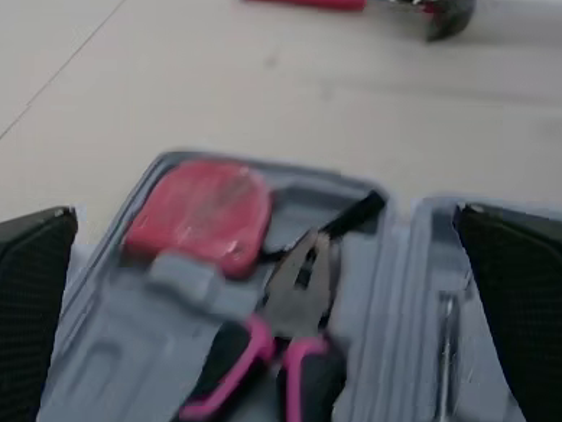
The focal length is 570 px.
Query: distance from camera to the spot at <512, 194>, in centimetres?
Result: Approx. 26.3 centimetres.
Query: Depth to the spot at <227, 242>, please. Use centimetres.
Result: Approx. 23.8 centimetres.
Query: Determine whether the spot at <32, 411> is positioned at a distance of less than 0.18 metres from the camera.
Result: Yep.
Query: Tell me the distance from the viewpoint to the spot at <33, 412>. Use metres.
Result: Approx. 0.080 metres.
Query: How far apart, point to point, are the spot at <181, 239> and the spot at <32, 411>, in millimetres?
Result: Approx. 158 millimetres.
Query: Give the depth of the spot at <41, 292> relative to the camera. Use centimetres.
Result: Approx. 8.2 centimetres.
